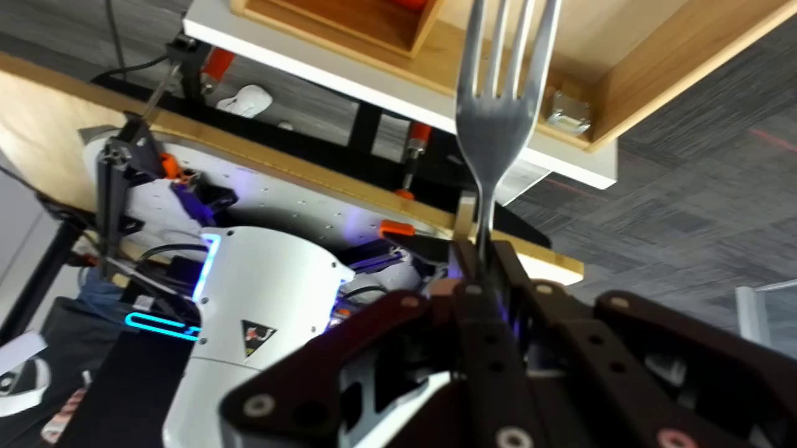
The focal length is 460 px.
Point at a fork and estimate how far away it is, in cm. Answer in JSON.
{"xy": [496, 117], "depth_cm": 15.4}
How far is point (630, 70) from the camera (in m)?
0.445
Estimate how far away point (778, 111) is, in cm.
142.3
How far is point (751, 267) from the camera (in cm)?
229.6
